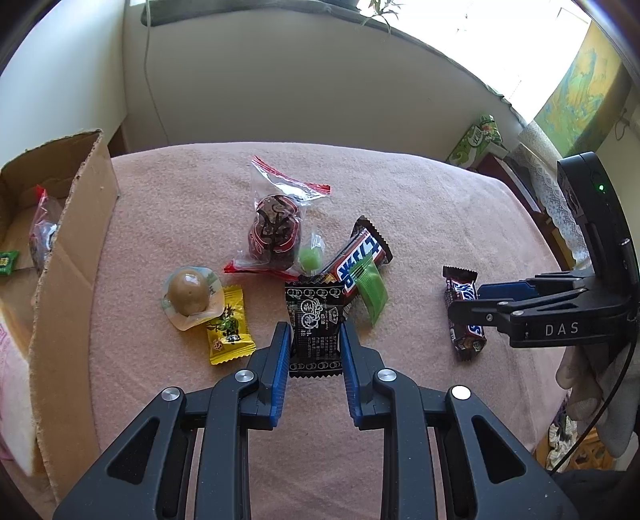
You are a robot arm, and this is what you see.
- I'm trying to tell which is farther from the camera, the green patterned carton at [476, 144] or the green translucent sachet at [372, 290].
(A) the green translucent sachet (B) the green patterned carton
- (B) the green patterned carton
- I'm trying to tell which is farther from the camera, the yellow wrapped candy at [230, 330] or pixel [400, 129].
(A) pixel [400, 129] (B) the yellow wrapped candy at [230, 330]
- (A) pixel [400, 129]
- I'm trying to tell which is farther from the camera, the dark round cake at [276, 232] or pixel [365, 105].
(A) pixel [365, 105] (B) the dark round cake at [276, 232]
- (A) pixel [365, 105]
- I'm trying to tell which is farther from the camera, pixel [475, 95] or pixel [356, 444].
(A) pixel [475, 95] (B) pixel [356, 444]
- (A) pixel [475, 95]
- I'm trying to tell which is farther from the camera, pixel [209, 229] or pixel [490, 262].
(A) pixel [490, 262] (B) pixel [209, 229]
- (A) pixel [490, 262]
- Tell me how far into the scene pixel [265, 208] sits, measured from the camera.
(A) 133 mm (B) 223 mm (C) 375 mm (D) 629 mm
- (A) 133 mm
